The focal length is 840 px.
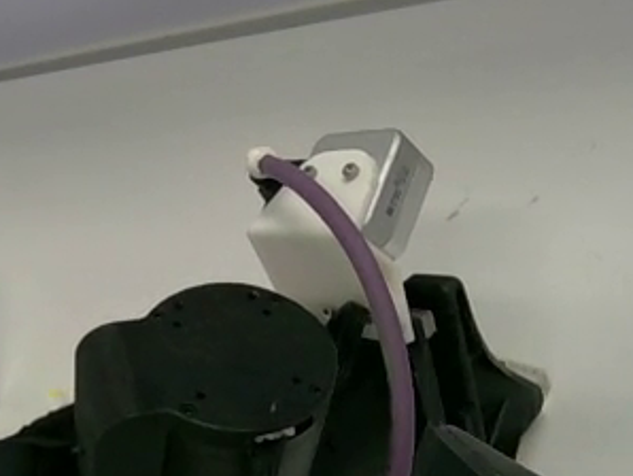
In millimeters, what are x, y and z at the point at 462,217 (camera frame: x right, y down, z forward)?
(82, -10, 503)

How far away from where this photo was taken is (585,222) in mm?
468

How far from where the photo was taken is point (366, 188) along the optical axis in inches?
11.46

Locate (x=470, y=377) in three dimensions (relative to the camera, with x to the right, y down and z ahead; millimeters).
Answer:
(57, 53, 321)

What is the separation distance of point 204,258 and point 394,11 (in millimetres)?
234

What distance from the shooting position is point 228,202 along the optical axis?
1.942 ft

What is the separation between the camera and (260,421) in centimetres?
20.8

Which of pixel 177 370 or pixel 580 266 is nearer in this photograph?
pixel 177 370

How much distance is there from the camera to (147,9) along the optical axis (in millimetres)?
786

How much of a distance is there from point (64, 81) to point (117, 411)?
0.64 m

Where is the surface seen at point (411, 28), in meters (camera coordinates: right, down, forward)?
(0.065, -0.146, 0.627)

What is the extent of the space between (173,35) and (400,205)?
54.2 cm

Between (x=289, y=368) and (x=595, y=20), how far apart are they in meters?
0.41

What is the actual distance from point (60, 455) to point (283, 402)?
0.09 m

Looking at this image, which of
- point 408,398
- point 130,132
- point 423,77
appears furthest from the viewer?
point 130,132

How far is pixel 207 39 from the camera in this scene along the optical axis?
0.76m

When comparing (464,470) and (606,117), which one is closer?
(464,470)

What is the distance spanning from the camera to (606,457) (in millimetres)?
384

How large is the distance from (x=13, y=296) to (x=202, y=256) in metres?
0.17

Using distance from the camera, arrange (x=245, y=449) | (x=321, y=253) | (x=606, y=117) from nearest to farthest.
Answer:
(x=245, y=449) → (x=321, y=253) → (x=606, y=117)

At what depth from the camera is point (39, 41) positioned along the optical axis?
86.1 cm

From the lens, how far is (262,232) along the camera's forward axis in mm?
307

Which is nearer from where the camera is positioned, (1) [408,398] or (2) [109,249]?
(1) [408,398]
